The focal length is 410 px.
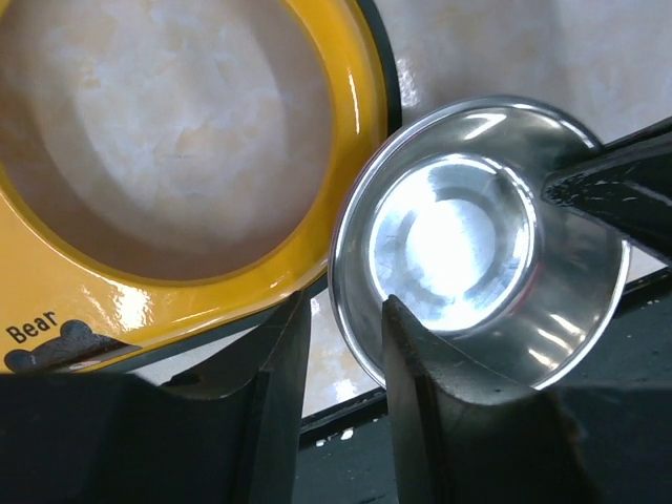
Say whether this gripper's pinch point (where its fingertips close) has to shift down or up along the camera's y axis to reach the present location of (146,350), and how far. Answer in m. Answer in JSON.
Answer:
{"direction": "down", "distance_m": 0.030}

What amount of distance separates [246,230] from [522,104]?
143 mm

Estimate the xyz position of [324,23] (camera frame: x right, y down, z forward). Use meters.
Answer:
(-0.006, -0.088, 0.157)

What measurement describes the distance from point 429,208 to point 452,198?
1.2 cm

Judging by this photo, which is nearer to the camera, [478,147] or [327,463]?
[478,147]

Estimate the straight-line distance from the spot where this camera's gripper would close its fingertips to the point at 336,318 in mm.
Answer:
20

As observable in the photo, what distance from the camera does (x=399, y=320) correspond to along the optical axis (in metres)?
0.132

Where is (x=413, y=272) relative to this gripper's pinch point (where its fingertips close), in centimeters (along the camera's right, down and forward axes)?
(3.6, -0.9, 6.2)

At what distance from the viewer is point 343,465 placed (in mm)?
275

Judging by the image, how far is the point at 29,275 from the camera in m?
0.162

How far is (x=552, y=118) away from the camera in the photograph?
0.167 m

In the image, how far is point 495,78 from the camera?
22.0 cm

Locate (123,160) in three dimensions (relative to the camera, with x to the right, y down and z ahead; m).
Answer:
(-0.105, -0.045, 0.197)

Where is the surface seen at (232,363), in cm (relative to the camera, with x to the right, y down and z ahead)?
(-2.5, 2.6, 9.5)

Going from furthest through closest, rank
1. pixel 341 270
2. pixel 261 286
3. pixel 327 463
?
pixel 327 463 > pixel 261 286 > pixel 341 270

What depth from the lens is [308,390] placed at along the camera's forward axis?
0.255m

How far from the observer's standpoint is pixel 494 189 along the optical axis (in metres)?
0.207

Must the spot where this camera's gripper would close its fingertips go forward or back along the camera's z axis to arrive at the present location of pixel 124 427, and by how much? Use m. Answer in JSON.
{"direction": "back", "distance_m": 0.100}

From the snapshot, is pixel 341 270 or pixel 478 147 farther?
pixel 478 147

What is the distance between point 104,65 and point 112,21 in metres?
0.019

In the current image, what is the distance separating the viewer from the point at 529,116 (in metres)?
0.168

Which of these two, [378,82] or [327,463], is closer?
[378,82]

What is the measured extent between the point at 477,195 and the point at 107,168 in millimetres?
183

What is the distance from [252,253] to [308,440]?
0.435 feet

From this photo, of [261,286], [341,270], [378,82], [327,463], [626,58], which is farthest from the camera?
[327,463]

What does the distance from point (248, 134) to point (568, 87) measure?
0.180m

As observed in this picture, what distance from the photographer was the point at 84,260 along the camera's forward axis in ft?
0.546
